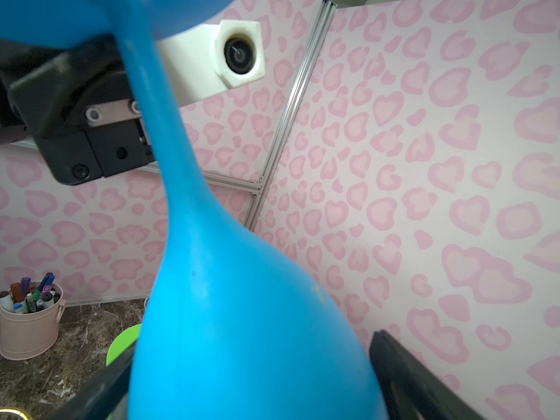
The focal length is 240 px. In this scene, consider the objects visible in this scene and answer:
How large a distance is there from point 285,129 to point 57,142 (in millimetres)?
722

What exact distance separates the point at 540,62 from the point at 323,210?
454mm

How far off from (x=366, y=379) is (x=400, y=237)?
0.511m

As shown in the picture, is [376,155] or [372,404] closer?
[372,404]

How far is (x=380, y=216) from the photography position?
55.9 centimetres

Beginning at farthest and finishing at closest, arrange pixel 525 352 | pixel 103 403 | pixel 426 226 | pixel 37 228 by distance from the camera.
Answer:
1. pixel 37 228
2. pixel 426 226
3. pixel 525 352
4. pixel 103 403

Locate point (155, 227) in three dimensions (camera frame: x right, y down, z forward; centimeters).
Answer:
(-38.9, 5.2, 70.3)

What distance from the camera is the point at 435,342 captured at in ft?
1.504

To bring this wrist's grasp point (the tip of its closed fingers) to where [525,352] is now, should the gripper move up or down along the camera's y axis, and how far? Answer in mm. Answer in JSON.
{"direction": "down", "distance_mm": 150}

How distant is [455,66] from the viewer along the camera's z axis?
48.9 centimetres

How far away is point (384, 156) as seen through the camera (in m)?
0.570

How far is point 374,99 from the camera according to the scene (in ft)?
1.972

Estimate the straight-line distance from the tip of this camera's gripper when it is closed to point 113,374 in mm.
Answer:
50

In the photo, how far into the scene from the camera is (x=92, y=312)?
0.590m

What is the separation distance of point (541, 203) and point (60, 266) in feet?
3.362

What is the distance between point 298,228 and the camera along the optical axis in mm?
730

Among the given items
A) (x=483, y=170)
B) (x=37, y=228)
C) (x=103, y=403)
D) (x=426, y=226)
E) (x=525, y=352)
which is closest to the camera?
(x=103, y=403)

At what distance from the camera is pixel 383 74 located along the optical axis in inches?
23.25

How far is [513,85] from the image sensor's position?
42.7cm

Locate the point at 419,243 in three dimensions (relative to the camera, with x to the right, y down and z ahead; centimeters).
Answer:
(28.0, 6.4, 49.9)

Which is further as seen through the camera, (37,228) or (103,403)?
(37,228)

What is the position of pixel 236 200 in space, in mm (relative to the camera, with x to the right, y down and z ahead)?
(-157, -33, 827)

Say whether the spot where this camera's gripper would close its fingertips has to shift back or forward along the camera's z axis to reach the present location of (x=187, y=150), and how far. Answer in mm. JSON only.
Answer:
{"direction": "back", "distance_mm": 32}

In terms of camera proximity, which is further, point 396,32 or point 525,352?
point 396,32

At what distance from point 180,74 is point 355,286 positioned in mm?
558

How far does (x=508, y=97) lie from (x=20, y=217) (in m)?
1.014

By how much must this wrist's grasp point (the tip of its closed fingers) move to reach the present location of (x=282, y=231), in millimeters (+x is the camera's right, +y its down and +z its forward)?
(14, 16, 684)
